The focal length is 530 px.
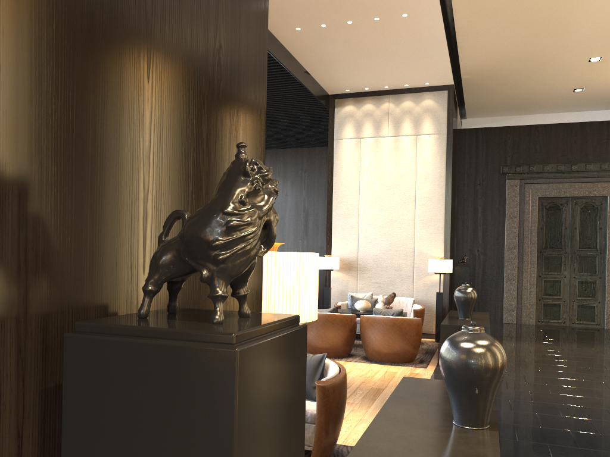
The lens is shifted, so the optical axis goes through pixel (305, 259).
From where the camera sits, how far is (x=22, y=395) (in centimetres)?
66

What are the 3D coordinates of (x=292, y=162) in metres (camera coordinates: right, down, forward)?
(-0.29, -2.36, 12.73)

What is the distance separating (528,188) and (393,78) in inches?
175

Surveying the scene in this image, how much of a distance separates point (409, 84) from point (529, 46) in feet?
6.13

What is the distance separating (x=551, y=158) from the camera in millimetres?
10893

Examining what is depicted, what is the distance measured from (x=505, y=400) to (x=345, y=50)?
197 inches

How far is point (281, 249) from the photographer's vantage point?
12.8m

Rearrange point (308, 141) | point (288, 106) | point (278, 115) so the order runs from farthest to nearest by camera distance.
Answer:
point (308, 141)
point (278, 115)
point (288, 106)

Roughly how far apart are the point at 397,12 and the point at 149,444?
21.2 ft

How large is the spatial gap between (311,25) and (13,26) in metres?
6.48

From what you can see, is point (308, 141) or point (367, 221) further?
point (308, 141)

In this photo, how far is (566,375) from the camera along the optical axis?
20.0 ft

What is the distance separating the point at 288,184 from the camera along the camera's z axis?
41.9 ft

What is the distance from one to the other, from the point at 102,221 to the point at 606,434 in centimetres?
437

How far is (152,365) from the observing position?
61 cm

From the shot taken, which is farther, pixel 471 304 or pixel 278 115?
pixel 278 115

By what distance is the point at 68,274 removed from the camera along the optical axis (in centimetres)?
73

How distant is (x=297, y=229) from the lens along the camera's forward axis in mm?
12681

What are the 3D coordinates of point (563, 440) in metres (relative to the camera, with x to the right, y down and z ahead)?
(1.90, 1.32, 3.86)

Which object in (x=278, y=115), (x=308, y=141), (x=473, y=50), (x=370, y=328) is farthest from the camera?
(x=308, y=141)

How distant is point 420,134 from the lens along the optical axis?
8.79m

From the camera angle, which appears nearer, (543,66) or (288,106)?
(543,66)

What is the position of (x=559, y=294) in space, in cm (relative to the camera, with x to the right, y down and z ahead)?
(530, 73, 1098)
